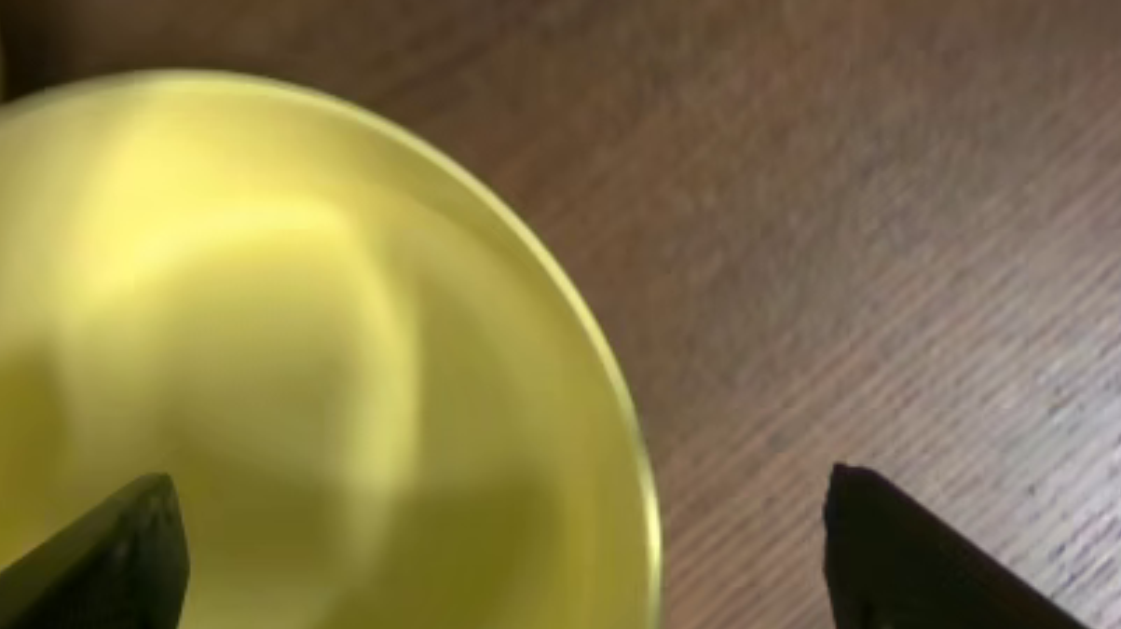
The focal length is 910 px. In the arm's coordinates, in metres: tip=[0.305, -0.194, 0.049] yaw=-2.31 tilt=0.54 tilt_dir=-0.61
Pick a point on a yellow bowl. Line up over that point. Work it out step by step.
Yellow bowl: at (191, 283)
Where the gripper would land: (511, 437)
Offset right in the picture: about -0.057 m
Offset up in the picture: about 0.025 m
Picture right, in the arm's axes = (cos(yaw), sin(yaw)) = (cos(-2.31), sin(-2.31)) = (-0.674, -0.739)
Picture up, in the arm's axes = (-sin(yaw), cos(yaw)) = (0.739, -0.674)
Move = offset right * picture right + offset up * picture up = -0.057 * (-0.674, -0.739) + 0.025 * (0.739, -0.674) = (0.057, 0.025) m
New position = tip + move = (0.305, -0.194) + (0.057, 0.025) = (0.362, -0.169) m
Length of the move = sqrt(0.057^2 + 0.025^2) = 0.062 m
Lined up to begin with (within 0.02 m)? 0.062 >= 0.02, so no
